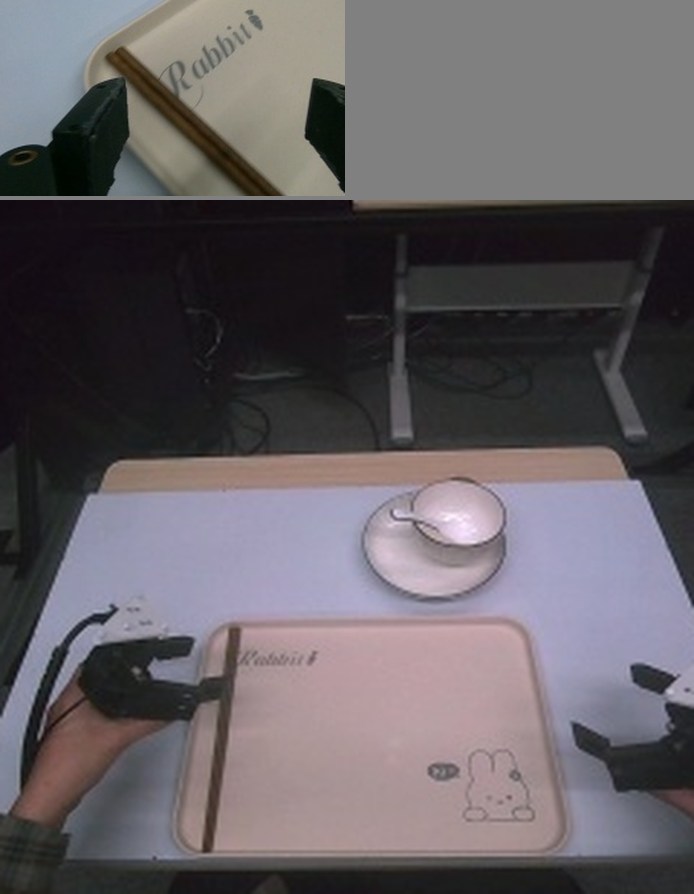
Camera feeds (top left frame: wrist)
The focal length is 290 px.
* **lens-to-chopsticks @ 204,137 distance (millimetres):** 167
* **pixel 25,68 depth from viewpoint (millimetres):** 192
* **estimated depth of pixel 8,156 (millimetres):** 71
* **true distance the chopsticks @ 204,137 to pixel 296,118 (millimetres):** 59
